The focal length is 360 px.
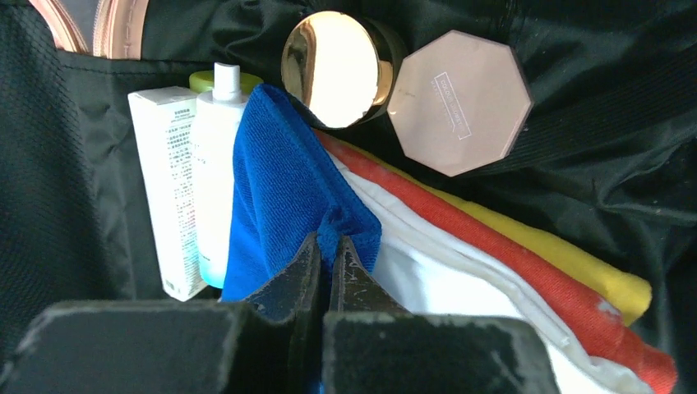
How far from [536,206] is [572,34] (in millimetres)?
92

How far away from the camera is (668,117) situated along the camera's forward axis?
14.1cm

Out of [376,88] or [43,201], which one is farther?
[43,201]

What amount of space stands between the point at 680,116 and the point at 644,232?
7.3 centimetres

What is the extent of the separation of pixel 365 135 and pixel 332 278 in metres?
0.14

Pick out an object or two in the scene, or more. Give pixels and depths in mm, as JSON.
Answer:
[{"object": "white bottle", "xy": [215, 164], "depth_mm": 208}, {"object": "pink octagonal case", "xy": [459, 102], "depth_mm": 166}, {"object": "blue cloth", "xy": [280, 181], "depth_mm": 172}, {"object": "gold round compact", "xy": [333, 69], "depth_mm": 172}, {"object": "white box", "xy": [168, 189], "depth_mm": 234}]

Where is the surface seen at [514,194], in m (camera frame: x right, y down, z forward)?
(0.100, -0.003, 0.210)

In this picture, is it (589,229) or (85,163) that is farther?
(85,163)

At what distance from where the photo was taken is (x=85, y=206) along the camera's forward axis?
0.27m

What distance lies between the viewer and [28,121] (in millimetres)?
221

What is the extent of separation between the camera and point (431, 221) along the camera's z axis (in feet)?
0.60

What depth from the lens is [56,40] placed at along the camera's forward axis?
0.672 ft

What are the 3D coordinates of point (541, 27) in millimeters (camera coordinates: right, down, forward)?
(91, -80, 164)

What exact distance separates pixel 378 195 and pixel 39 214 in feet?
0.78

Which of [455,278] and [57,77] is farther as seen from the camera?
[57,77]

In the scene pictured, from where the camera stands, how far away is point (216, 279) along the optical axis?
0.26 m

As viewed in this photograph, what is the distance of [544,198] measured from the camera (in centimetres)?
20.2

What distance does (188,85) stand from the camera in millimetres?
242
